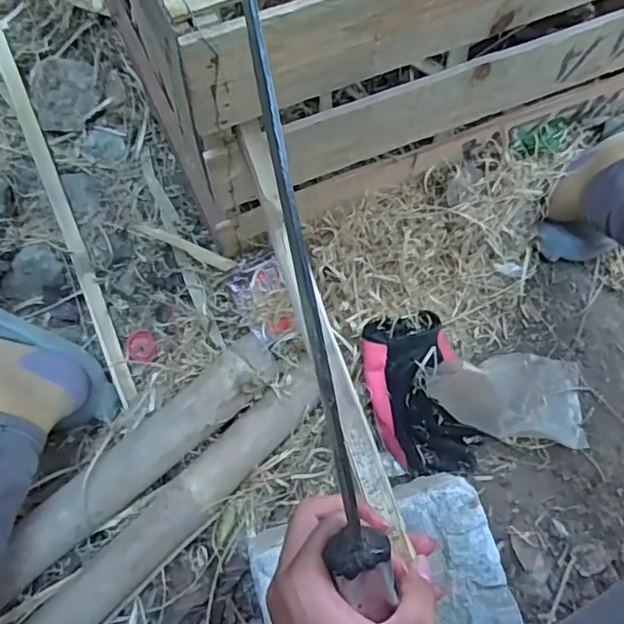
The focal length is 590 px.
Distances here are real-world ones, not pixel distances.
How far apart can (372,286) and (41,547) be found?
393mm

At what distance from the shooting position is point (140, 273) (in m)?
0.66

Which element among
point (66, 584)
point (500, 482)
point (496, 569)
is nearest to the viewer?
point (496, 569)

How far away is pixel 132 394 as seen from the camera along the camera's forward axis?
628 millimetres

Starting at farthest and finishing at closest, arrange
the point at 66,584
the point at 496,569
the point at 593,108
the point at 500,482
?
the point at 593,108 > the point at 500,482 > the point at 66,584 > the point at 496,569

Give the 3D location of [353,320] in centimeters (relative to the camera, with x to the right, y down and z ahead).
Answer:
(4.1, 0.9, 58.4)

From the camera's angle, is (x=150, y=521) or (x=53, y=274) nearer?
(x=150, y=521)

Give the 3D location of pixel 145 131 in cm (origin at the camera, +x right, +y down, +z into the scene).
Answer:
(-19.4, -21.0, 68.8)

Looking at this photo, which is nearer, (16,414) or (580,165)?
(16,414)

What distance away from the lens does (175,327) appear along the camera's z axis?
629mm

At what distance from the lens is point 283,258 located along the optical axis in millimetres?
406

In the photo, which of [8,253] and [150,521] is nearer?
[150,521]

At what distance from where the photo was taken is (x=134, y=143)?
68.7 centimetres

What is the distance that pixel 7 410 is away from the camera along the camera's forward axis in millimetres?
510

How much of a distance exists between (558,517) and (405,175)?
388mm

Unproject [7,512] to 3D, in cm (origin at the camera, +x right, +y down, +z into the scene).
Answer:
(-24.5, 16.2, 47.7)

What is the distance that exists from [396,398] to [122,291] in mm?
319

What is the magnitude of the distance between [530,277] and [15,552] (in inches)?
22.89

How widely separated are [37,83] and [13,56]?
3.13 inches

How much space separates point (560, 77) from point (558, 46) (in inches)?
2.08

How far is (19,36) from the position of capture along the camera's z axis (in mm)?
731

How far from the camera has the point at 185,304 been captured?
635 millimetres

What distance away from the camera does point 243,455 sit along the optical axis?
0.57 m
